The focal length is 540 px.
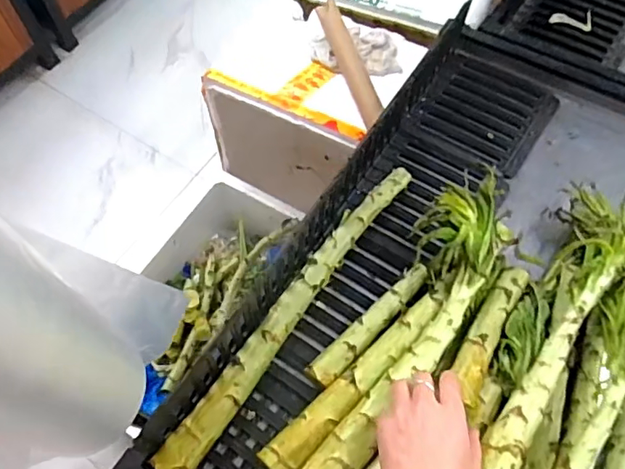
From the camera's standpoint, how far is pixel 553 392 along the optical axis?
568 mm

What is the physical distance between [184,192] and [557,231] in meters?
1.189

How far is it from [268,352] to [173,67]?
1688 millimetres

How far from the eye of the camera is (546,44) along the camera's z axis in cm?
86.7

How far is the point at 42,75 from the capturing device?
78.12 inches

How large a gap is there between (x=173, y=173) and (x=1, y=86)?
0.824 meters

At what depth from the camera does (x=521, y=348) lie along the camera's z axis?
601 millimetres

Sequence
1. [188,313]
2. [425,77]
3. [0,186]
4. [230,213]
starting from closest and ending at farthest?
[425,77] → [188,313] → [230,213] → [0,186]

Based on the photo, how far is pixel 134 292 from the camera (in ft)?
1.651

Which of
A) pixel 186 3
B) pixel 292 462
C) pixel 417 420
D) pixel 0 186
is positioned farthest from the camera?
pixel 186 3

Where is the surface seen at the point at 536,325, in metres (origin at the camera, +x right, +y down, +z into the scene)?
(0.247, 0.101, 0.620)

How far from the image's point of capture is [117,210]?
1.644 meters

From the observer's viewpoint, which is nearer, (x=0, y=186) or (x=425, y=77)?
(x=425, y=77)

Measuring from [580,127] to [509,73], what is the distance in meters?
0.132

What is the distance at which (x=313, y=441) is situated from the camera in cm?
55.2

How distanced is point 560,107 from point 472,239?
345 millimetres

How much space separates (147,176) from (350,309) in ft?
4.051

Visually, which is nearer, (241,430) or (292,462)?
(292,462)

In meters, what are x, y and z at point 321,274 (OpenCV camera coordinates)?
(0.011, 0.049, 0.664)

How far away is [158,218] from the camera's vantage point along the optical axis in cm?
162.4

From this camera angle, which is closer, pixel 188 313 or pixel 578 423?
pixel 578 423

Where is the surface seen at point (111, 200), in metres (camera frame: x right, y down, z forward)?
(-0.632, -0.106, 1.673)

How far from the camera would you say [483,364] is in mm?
574
